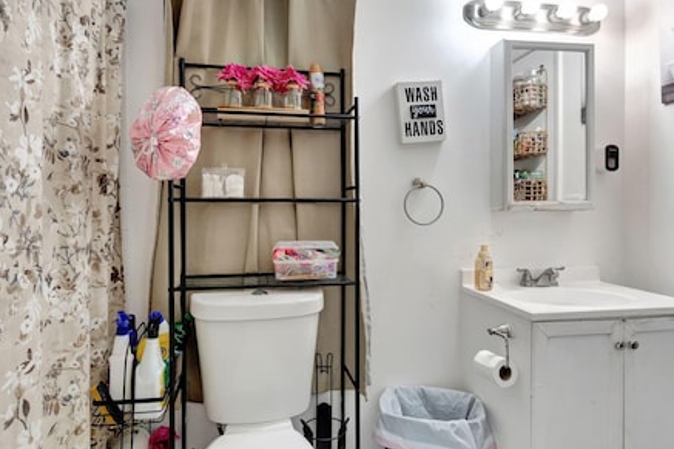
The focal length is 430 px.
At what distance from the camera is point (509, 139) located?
1.74 m

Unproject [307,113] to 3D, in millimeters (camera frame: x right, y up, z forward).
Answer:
(-101, 387, 1469)

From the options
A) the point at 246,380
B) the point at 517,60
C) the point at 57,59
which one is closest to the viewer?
the point at 57,59

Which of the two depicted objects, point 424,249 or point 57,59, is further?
point 424,249

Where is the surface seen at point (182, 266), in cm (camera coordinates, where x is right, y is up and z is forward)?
(-50, -13, 142)

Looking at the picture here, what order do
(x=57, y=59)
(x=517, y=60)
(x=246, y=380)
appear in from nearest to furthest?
(x=57, y=59) < (x=246, y=380) < (x=517, y=60)

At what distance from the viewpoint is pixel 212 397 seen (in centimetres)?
149

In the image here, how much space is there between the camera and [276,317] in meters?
1.47

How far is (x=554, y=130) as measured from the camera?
181cm

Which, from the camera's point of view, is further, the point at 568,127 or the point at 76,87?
the point at 568,127

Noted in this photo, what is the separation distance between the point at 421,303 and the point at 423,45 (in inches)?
42.4

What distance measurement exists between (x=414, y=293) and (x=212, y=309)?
823mm

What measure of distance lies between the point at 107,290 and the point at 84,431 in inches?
15.8

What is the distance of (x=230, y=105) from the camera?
1.46m

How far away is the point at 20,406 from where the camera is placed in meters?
0.86

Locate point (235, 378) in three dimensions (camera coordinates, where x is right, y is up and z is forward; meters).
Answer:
(-0.33, -0.49, 1.47)

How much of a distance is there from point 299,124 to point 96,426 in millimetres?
1200

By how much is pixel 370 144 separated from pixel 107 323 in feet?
3.72

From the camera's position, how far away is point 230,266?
1.66m

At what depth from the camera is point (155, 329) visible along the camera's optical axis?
1.47m

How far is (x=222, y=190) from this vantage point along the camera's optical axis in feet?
5.02

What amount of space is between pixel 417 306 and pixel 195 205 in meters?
0.97

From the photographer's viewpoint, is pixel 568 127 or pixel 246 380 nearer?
pixel 246 380
